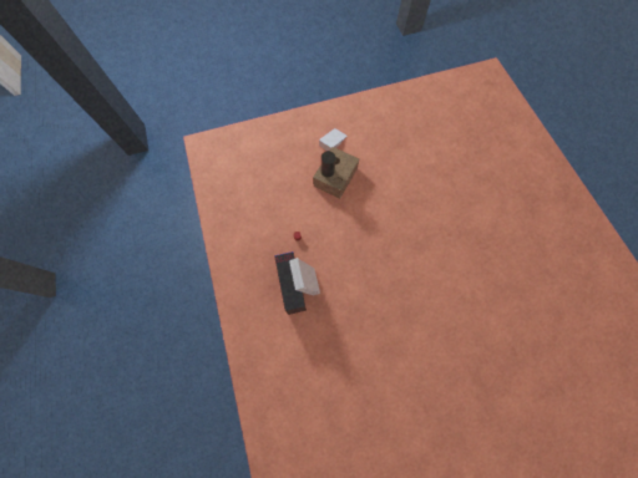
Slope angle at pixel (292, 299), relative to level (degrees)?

0

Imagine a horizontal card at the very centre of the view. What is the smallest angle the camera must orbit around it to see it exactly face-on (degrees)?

20

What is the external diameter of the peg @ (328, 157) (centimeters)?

3.9

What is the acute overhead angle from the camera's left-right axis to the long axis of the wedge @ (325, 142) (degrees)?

53

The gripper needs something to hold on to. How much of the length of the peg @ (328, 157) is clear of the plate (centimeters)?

6.6

